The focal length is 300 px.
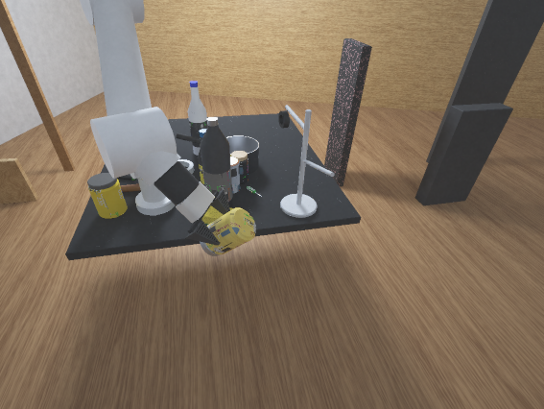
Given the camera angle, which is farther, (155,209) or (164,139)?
(155,209)

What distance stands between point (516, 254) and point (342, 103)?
143.9 cm

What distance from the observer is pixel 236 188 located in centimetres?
109.2

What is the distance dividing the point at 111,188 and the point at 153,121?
1.714 ft

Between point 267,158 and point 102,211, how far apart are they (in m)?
0.68

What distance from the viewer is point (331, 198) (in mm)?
1100

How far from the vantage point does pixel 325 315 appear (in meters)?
1.46

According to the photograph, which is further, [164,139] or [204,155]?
[204,155]

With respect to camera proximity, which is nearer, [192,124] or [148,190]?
[148,190]

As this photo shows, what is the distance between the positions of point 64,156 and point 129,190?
173.2cm

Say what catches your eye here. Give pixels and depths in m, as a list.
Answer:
- jar (106,195): 0.914 m
- bottle (216,160): 0.887 m

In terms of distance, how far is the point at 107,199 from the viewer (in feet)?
3.03

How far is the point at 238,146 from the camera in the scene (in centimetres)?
130.6

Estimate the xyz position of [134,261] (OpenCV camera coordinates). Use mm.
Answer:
(-781, 322, 1696)

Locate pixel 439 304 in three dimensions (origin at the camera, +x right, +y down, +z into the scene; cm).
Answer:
(85.1, 50.9, 153.4)

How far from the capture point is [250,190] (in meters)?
1.11

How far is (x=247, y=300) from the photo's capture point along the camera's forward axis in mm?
1514

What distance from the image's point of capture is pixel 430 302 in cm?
154.2
